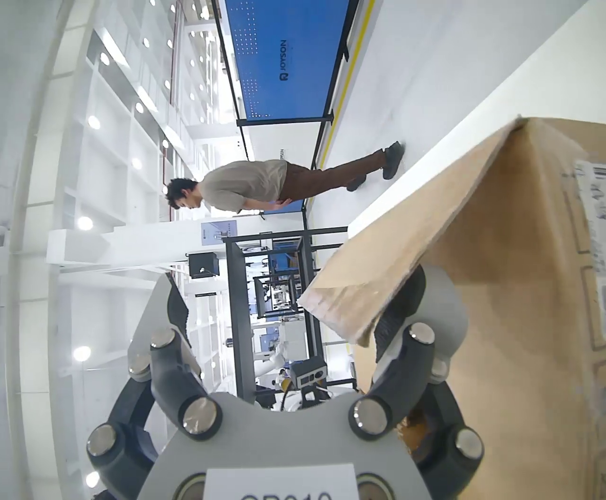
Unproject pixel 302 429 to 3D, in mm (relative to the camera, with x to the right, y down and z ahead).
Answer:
(1, 44, 55)

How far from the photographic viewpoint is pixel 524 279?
96mm

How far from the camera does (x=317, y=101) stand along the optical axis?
254.9 cm

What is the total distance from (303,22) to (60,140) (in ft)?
12.263

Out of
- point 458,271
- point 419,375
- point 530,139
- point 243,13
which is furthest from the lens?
point 243,13

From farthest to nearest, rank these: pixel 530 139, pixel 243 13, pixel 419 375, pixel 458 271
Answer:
pixel 243 13 > pixel 458 271 > pixel 530 139 > pixel 419 375

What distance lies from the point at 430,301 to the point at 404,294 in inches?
0.51

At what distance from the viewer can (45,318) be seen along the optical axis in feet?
9.833

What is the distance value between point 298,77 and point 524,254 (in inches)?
109.32

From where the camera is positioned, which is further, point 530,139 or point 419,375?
point 530,139

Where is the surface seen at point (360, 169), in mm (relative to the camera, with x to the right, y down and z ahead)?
(468, -598, 1709)

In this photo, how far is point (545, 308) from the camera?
8.7 cm

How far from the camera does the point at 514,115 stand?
22.1cm

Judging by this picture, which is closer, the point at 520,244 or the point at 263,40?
the point at 520,244

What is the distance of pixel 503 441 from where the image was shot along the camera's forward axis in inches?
4.16

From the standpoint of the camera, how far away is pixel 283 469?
0.158 ft

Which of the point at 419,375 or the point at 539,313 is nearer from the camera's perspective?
the point at 419,375

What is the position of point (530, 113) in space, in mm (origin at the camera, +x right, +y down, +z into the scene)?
(232, -136, 204)

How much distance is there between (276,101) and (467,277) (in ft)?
9.523

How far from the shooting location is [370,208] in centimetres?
64.2

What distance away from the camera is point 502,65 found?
76.7cm

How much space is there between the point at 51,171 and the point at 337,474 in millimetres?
4778

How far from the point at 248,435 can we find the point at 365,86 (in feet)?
7.958
